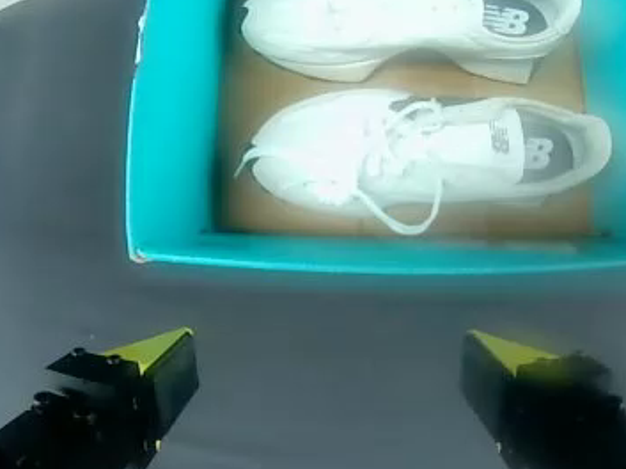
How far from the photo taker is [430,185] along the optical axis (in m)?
0.244

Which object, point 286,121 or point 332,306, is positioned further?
point 332,306

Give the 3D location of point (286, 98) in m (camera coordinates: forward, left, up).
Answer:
(0.329, 0.026, 0.124)

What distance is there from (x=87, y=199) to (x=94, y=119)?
8.8 centimetres

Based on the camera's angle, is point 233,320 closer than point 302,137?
No

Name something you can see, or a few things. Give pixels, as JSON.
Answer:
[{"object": "shoebox", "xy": [399, 253]}]

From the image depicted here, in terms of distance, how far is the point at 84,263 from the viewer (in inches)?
14.42

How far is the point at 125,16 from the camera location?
336 mm

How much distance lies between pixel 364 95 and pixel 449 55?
0.102 m

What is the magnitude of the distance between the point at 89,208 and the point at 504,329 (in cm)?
46.3

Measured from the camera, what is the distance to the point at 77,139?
35.3cm

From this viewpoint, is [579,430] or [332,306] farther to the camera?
[332,306]

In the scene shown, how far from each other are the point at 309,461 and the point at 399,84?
0.415 meters

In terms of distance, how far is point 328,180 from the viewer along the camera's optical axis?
0.835 feet

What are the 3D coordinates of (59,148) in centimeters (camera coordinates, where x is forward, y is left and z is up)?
(35.5, 29.7, 9.2)

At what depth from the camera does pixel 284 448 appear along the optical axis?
1.234 ft

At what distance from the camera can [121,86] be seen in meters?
0.344

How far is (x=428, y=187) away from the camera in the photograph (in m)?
0.245
